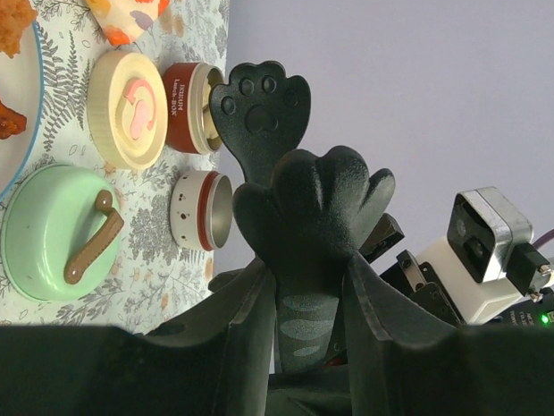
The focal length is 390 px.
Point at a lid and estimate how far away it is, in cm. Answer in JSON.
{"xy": [62, 223], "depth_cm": 27.9}
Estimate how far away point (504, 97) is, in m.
0.740
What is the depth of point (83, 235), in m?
0.302
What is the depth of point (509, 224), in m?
0.200
